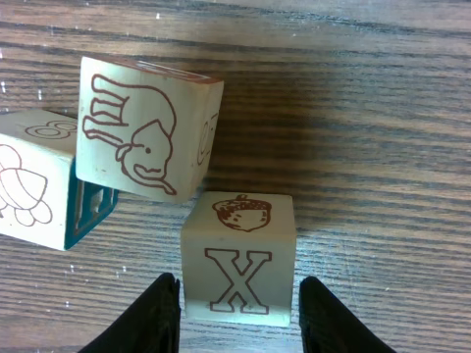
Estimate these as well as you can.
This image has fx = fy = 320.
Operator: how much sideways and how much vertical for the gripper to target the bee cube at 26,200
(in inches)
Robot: 2.3 inches to the left, 1.2 inches up
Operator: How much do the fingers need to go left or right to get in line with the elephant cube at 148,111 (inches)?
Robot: 0.9 inches to the left
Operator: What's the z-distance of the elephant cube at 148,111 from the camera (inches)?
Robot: 2.9 inches
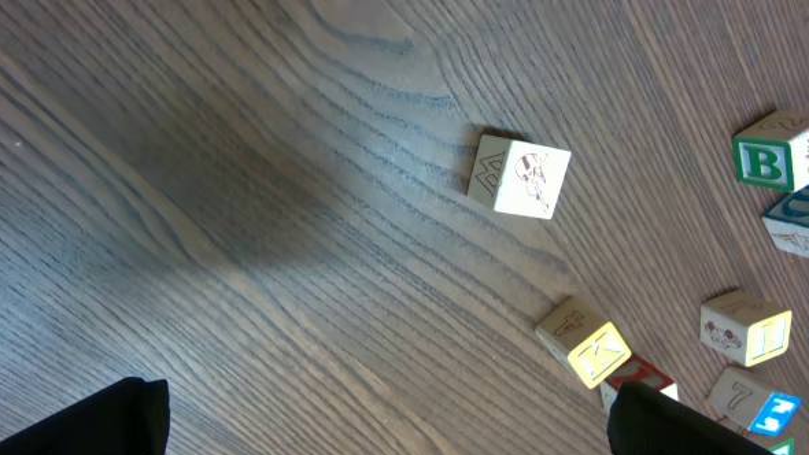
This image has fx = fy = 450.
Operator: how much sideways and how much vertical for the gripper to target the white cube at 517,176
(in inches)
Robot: 2.4 inches to the right, 0.7 inches up
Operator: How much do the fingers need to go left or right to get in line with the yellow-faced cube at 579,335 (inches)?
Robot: 4.2 inches to the right
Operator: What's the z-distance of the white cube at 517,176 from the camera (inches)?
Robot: 7.4 inches
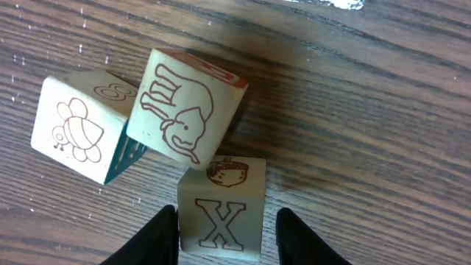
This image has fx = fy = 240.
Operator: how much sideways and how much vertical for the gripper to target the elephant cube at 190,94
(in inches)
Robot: 0.5 inches to the left, 2.0 inches up
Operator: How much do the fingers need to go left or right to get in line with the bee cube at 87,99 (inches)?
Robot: 1.9 inches to the left
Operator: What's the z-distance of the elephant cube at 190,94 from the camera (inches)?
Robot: 2.8 inches
